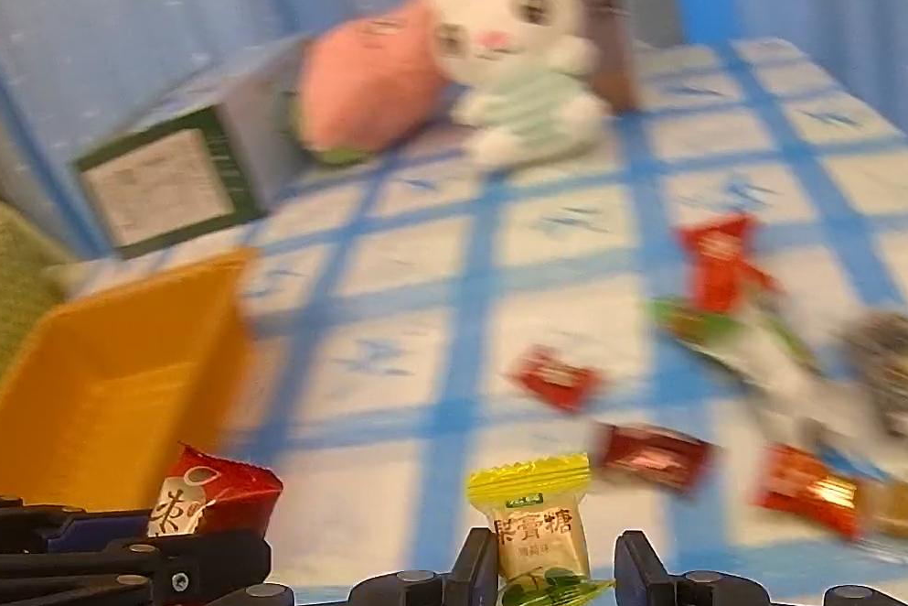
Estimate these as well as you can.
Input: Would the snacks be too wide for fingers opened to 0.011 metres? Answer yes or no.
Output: yes
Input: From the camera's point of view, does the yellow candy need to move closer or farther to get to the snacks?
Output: farther
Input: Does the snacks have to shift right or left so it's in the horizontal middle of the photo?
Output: left
